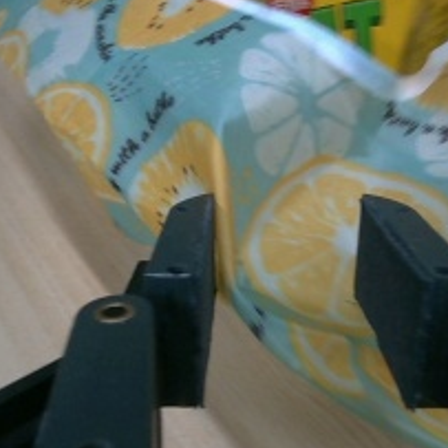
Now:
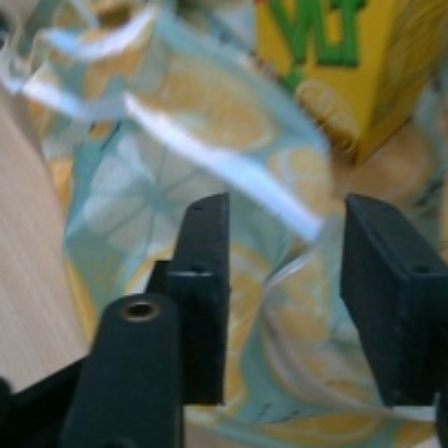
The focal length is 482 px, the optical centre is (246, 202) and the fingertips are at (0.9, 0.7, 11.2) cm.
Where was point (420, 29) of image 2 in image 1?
[429, 43]
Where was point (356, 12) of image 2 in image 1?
[371, 29]
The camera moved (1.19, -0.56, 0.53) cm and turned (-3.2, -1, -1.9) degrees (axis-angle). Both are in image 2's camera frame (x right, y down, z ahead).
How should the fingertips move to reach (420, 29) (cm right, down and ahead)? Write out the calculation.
Match in image 1: (429, 43)
Lens distortion: small
Without the rotation = (429, 43) rotated by (3.2, 1, 1.9) degrees = (448, 18)
Shift in x = 448 - 420 = 28 px
Pixels from centre = 448 - 246 = 202 px
Depth = (focal length * move right - pixels from centre * move ahead) / shift = (482 * 1.19 - 202 * 0.53) / 28 = (573.58 - 107.06) / 28 = 466.52 / 28 = 16.7 cm
Right of the camera = (x - centre x) * depth / focal length = (420 - 246) * 16.7 / 482 = 6.0 cm
Down from the camera = (y - centre y) * depth / focal length = (29 - 202) * 16.7 / 482 = -6.0 cm
From the fingertips = (right, down, depth) - fingertips = (6.0, -6.0, 16.7) - (0.9, 0.7, 11.2) = (5.1, -6.7, 5.5) cm
If I closed now, would that point be between the fingertips? no
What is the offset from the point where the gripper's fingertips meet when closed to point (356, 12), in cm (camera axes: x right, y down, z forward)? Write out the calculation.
Match in image 1: (371, 29)
Lens distortion: small
Without the rotation = (371, 29) rotated by (3.2, 1, 1.9) degrees = (389, 2)
Shift in x = 389 - 356 = 33 px
Pixels from centre = 389 - 246 = 143 px
Depth = (focal length * move right - pixels from centre * move ahead) / shift = (482 * 1.19 - 143 * 0.53) / 33 = (573.58 - 75.79) / 33 = 497.79 / 33 = 15.1 cm
Right of the camera = (x - centre x) * depth / focal length = (356 - 246) * 15.1 / 482 = 3.4 cm
Down from the camera = (y - centre y) * depth / focal length = (12 - 202) * 15.1 / 482 = -6.0 cm
From the fingertips = (right, down, depth) - fingertips = (3.4, -6.0, 15.1) - (0.9, 0.7, 11.2) = (2.5, -6.7, 3.9) cm
If I closed now, would that point be between the fingertips? no
